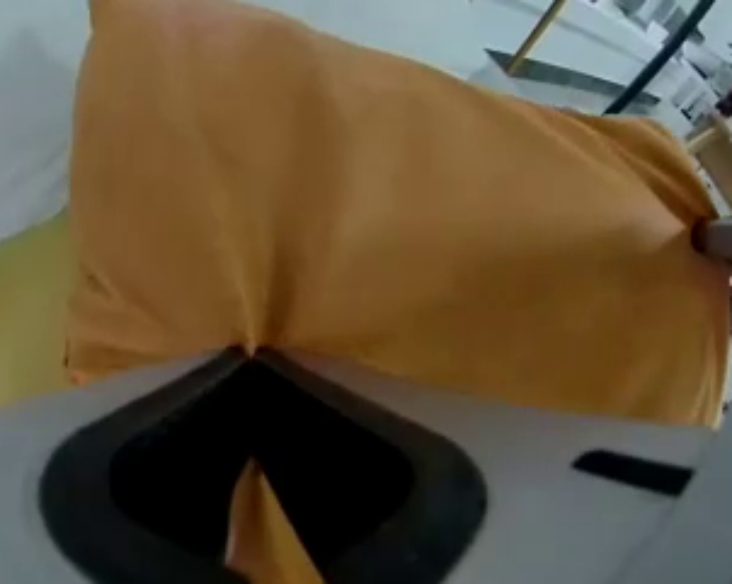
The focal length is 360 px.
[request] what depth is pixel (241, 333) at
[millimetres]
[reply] About 113 millimetres.
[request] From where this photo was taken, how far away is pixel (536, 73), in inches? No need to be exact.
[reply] About 53 inches.
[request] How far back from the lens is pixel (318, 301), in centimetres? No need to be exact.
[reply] About 12 centimetres.
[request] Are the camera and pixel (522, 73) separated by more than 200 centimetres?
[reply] No.
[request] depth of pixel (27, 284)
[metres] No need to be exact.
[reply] About 0.21 metres.
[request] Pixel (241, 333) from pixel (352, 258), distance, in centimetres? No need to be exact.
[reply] About 4 centimetres.
